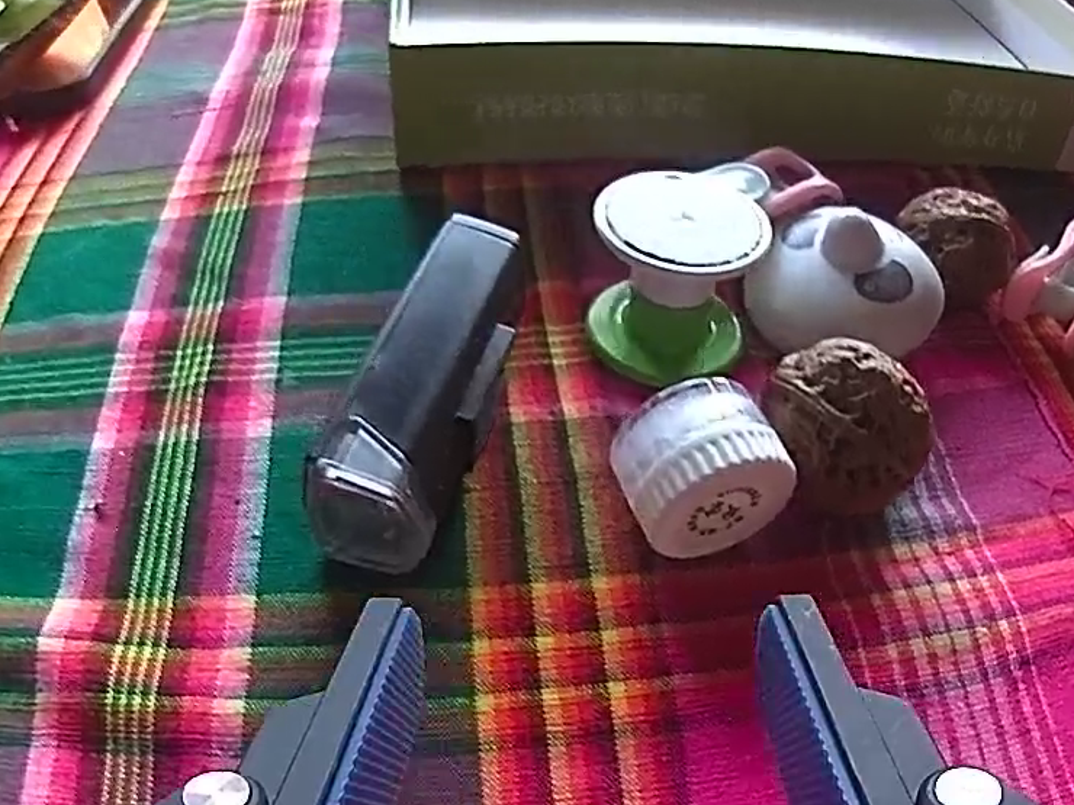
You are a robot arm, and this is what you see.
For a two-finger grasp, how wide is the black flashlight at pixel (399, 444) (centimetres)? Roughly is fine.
around 2 cm
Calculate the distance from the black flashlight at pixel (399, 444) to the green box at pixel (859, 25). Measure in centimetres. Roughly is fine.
around 27 cm
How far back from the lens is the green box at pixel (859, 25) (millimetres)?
around 316 mm
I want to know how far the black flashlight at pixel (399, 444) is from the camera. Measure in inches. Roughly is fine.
around 5 in
